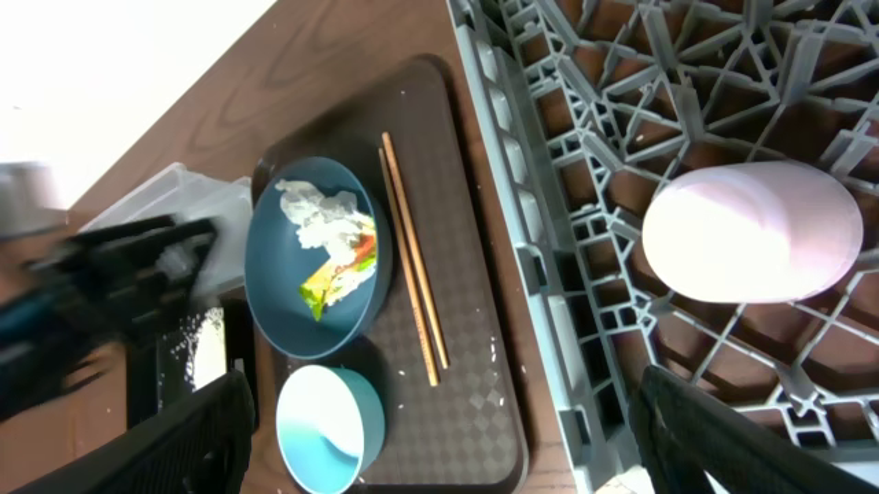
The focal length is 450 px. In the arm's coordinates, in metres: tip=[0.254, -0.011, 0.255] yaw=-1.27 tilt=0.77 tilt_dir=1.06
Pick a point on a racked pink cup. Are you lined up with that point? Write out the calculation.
Racked pink cup: pixel (756, 225)
Where the gripper would land if lowered vertically: (642, 329)
Error right in the picture ≈ 0.063 m
Error up in the picture ≈ 0.051 m
Picture right, in the arm's axes = (cos(yaw), sin(yaw)) = (cos(-1.27), sin(-1.27)) = (0.296, -0.955)
Picture up, in the arm's axes = (-sin(yaw), cos(yaw)) = (0.955, 0.296)
Move = error right × picture right + error up × picture up = 0.063 × (0.296, -0.955) + 0.051 × (0.955, 0.296) = (0.067, -0.045) m
Goal = tip + move = (0.254, -0.011) + (0.067, -0.045) = (0.321, -0.056) m
Length of the move = √(0.067² + (-0.045)²) = 0.081 m
Lined up (within 0.02 m)? 0.081 ≥ 0.02, so no
